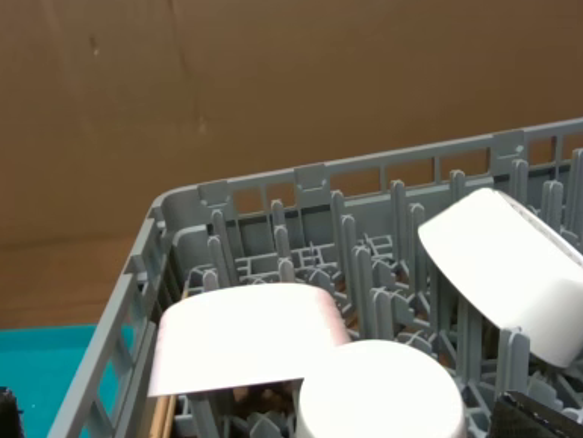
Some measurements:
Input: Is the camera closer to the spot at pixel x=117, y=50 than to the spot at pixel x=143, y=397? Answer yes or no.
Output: No.
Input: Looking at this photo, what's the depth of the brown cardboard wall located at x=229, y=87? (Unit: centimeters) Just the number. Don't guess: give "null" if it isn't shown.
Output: 56.3
